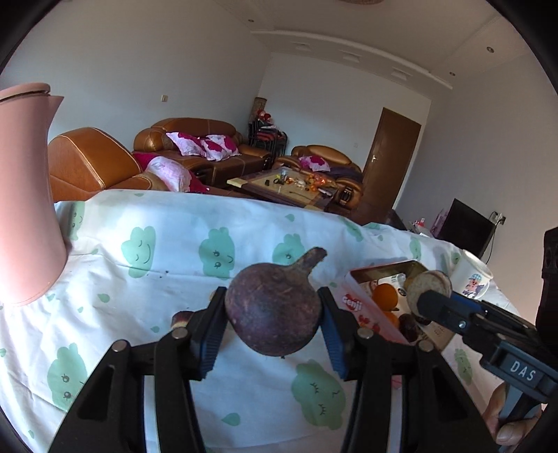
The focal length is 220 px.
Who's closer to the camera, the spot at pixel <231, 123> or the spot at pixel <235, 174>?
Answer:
spot at pixel <235, 174>
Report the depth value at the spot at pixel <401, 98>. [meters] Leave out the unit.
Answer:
3.07
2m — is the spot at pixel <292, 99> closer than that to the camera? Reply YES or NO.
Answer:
NO
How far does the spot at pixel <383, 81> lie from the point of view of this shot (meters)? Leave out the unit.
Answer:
3.04
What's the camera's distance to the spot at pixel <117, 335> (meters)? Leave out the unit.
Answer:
0.13
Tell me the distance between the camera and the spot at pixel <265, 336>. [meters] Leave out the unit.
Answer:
0.09
